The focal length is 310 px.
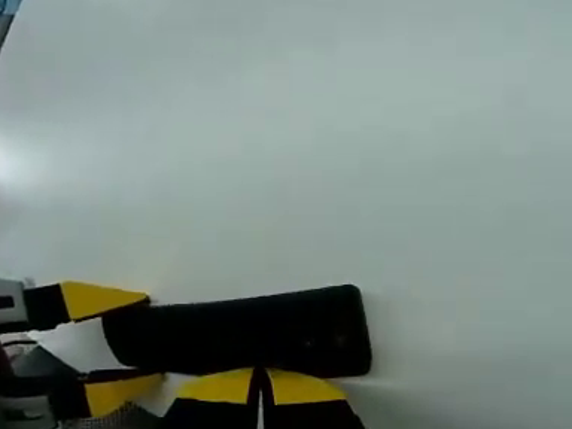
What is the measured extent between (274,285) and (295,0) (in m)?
0.14

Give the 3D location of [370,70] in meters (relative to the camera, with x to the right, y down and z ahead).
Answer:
(0.036, -0.061, 0.120)

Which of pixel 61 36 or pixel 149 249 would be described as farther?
pixel 61 36

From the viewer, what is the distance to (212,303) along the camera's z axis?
0.14 m

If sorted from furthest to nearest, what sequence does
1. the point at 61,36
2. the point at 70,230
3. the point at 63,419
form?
the point at 61,36 > the point at 70,230 > the point at 63,419

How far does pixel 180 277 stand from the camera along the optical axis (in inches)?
6.00

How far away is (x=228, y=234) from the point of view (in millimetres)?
142

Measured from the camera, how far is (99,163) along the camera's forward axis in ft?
0.62

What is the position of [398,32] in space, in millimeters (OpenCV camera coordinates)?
(51, -80, 115)

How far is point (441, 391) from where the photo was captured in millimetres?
100

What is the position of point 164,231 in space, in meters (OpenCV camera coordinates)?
(-0.065, 0.009, 0.159)

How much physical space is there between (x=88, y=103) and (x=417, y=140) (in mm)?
236

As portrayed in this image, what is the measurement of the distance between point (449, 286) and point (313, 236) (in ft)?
0.19

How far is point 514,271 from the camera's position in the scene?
9.3 centimetres

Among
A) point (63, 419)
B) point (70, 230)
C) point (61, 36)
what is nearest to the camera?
point (63, 419)

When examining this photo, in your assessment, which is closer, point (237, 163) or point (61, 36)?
point (237, 163)

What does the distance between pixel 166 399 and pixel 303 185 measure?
14.5 centimetres

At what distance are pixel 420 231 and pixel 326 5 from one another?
4.51 inches

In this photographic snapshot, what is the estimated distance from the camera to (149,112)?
17.1cm

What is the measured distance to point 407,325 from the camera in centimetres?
10.9

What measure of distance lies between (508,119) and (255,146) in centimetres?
11.0

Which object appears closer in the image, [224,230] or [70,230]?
[224,230]

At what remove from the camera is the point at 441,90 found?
10.8 centimetres
